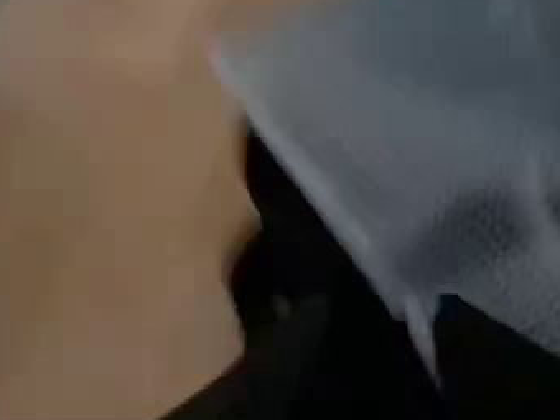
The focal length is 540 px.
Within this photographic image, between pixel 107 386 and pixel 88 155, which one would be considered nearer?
pixel 107 386

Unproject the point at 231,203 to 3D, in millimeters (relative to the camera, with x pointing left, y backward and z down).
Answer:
(20, -235, -3)

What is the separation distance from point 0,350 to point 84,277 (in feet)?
0.130

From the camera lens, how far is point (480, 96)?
179mm

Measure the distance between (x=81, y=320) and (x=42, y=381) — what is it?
25 mm

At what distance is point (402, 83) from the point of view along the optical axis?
18.1 centimetres

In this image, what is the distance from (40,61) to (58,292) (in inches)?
4.93

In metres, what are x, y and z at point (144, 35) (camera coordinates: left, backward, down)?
(0.069, -0.284, -0.090)

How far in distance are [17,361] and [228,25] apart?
0.185 meters

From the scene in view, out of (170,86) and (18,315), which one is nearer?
(18,315)

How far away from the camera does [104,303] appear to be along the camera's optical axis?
0.713 feet

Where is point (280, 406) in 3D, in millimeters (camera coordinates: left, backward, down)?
(0, -61, 23)

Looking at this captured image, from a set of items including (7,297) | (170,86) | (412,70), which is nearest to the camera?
(412,70)

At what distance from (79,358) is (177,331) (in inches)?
1.46

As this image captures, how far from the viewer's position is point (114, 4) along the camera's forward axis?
0.970ft

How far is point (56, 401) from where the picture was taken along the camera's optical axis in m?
0.201

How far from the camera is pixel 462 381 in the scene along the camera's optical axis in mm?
81

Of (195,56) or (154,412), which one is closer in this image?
(154,412)

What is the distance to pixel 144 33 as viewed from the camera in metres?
0.285

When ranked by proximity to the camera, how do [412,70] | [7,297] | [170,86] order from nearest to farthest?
[412,70]
[7,297]
[170,86]

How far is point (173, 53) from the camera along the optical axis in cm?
27.7

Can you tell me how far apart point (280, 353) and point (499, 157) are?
4.70 inches

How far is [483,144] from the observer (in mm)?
168
